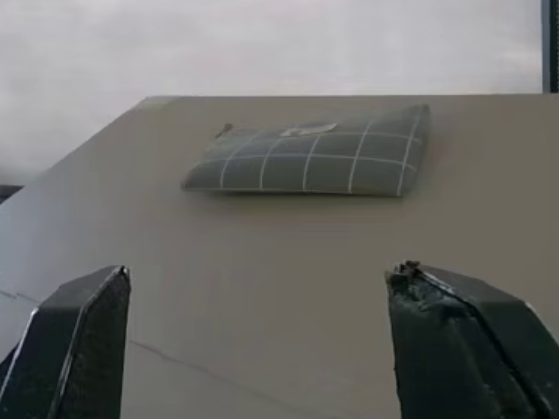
> Of the two, the spot at (311, 162) and the spot at (98, 360), which one is farther back?
(a) the spot at (311, 162)
(b) the spot at (98, 360)
(a) the spot at (311, 162)
> camera to the spot at (469, 299) distance pls
(a) 0.08 m
(b) 0.25 m
(c) 0.14 m
(a) 0.08 m
> How much farther away does the spot at (267, 413) sit than the spot at (510, 312)?
(a) 0.26 m
(b) 0.44 m
(a) 0.26 m
> The spot at (529, 53) is how far from the camera?
(a) 0.76 m
(b) 0.37 m
(c) 0.18 m
(d) 1.57 m
(a) 0.76 m
